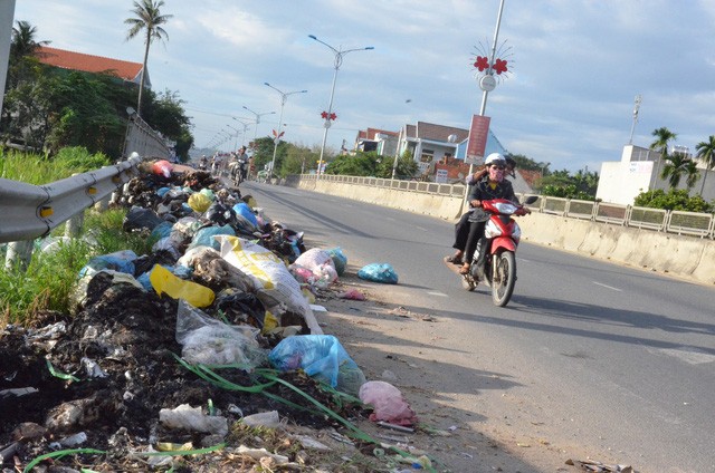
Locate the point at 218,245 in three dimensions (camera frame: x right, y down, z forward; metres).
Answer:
(-1.21, 0.08, 7.04)

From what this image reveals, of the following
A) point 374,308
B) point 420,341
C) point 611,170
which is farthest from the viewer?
point 611,170

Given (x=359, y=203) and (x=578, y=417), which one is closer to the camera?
(x=578, y=417)

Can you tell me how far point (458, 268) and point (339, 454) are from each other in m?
7.38

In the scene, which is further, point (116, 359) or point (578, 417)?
point (578, 417)

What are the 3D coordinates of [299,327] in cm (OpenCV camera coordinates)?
(-40, 64, 567)

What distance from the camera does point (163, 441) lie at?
338 centimetres

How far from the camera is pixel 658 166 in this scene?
2785 inches

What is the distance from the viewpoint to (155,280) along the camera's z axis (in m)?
5.34

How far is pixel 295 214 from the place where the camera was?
2280cm

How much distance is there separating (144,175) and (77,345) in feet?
36.4

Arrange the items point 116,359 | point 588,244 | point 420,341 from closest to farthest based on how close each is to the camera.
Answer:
point 116,359
point 420,341
point 588,244

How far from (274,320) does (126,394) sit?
1993 millimetres

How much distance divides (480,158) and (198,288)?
93.5 ft

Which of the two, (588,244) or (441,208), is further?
(441,208)

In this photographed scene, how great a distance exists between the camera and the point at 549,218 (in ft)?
88.6

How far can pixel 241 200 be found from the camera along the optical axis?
1551cm

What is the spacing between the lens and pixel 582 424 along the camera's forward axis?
5223 mm

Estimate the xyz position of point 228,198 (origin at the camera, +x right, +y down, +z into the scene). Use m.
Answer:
(-2.25, -0.67, 14.05)

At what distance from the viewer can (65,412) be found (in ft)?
11.0

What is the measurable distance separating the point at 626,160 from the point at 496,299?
71981mm

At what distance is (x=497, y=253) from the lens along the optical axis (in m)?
9.86

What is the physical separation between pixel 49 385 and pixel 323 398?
142cm
